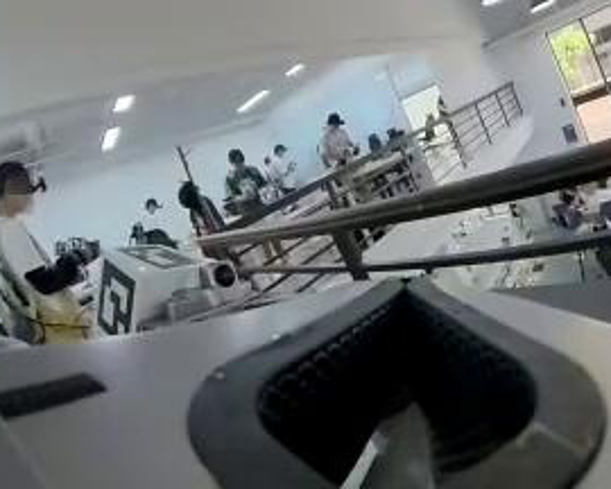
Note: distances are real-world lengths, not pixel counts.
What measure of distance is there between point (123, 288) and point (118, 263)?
0.02m

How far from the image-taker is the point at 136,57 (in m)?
2.37

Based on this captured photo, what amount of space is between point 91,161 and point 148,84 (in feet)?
14.84

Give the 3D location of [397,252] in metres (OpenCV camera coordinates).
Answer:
(0.940, 0.110, 3.622)

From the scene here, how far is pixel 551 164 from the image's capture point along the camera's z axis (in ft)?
2.12

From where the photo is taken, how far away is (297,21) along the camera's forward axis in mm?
3210

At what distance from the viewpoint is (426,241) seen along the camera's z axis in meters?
3.78

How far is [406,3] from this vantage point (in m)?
4.22

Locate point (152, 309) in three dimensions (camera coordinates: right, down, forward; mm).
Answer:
(-103, 46, 247)

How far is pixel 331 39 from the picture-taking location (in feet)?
11.38

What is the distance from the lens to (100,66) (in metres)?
2.23

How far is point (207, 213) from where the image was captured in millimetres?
2977

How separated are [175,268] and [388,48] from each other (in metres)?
4.78

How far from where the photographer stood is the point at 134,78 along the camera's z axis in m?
2.37

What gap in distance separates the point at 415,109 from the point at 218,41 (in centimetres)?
379.2

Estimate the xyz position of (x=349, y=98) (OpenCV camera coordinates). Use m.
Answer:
(0.684, -2.467, 5.532)
